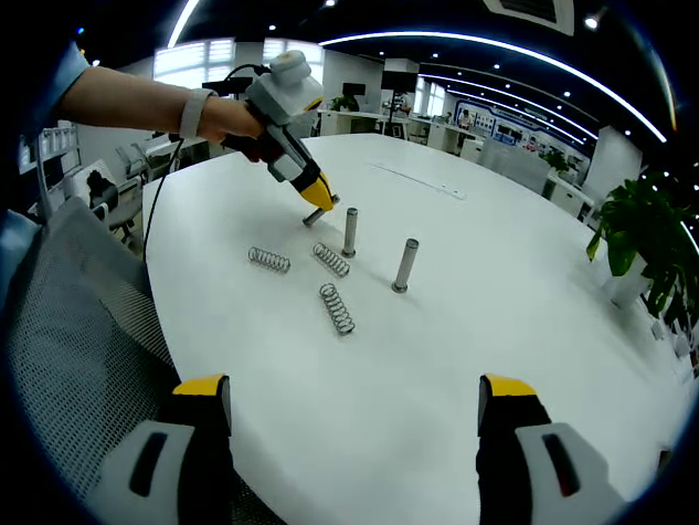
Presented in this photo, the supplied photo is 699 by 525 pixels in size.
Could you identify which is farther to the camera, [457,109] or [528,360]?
[457,109]

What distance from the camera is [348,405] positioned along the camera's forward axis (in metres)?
0.147

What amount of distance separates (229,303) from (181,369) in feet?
0.279

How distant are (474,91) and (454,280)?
7812 mm

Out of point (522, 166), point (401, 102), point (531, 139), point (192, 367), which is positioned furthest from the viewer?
point (531, 139)

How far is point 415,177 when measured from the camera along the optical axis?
57.3 cm

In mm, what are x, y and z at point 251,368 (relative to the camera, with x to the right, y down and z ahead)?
(-80, 84, 162)

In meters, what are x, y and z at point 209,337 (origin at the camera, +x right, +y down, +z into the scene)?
(-0.128, 0.067, 0.177)

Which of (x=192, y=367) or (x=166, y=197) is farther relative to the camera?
(x=166, y=197)

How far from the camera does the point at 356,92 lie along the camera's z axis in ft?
14.825

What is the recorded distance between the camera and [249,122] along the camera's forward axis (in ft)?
0.644

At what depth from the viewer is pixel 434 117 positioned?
5.067 metres

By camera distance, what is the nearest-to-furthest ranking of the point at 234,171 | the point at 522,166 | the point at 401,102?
the point at 234,171 → the point at 522,166 → the point at 401,102

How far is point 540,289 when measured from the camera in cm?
26.2

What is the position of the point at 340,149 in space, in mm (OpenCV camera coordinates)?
(-33, -398, 756)

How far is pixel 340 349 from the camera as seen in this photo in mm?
184

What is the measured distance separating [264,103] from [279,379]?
0.260 meters

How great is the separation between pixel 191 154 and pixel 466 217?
3481 mm

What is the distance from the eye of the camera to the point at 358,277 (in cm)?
25.5

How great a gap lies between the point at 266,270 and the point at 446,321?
20.2 centimetres

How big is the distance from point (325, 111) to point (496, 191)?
3.835 m

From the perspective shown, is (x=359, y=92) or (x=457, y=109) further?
(x=457, y=109)

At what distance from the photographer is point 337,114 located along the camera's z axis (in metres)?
3.334
